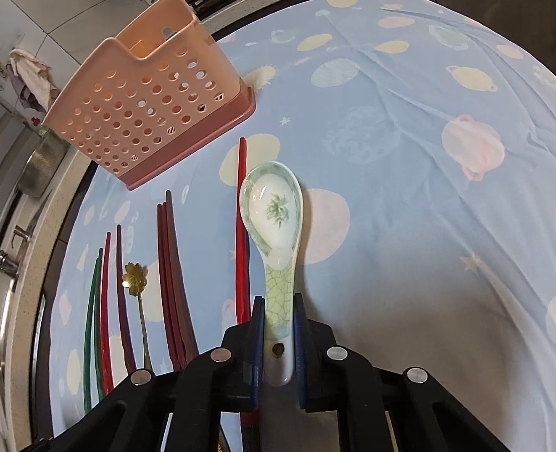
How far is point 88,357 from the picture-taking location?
185 mm

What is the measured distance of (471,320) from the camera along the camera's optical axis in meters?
0.082

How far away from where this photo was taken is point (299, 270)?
0.131 metres

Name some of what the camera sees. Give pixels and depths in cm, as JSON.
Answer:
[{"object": "pale green ceramic spoon", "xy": [272, 209], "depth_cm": 14.7}, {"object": "pink perforated holder", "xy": [151, 112], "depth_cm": 20.3}, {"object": "red chopstick", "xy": [241, 231], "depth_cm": 16.0}]

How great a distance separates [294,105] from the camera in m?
0.202

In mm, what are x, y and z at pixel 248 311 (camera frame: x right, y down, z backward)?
(-16, 45, -132)

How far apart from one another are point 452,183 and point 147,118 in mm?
242

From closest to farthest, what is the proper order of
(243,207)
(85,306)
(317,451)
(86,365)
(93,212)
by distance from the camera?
(317,451) → (243,207) → (86,365) → (85,306) → (93,212)

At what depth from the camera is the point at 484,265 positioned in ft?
0.290

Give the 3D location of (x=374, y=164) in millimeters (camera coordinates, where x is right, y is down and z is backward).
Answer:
(55, -36, -140)

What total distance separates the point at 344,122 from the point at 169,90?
0.148 metres

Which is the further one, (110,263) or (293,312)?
(110,263)

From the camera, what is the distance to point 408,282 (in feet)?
0.339

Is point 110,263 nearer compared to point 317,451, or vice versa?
point 317,451

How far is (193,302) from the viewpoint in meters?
0.154

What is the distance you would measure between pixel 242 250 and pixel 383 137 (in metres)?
0.111

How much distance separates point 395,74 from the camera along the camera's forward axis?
0.556 ft

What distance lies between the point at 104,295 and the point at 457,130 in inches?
12.64
